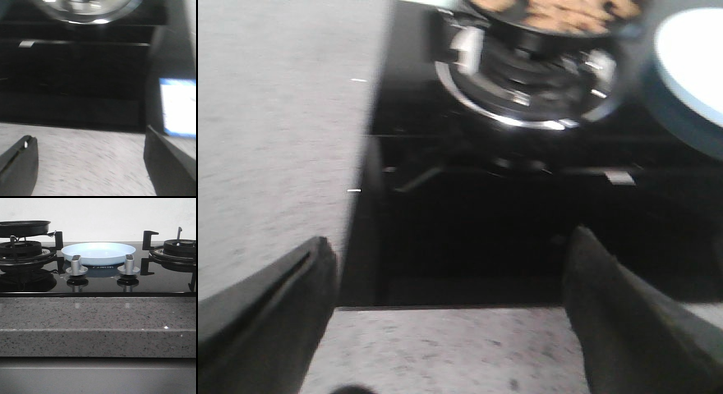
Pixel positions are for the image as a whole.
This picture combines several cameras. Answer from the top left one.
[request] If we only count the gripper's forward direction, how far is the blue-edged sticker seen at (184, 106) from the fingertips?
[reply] 11.9cm
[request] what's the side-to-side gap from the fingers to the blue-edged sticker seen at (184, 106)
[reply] right by 11.1cm
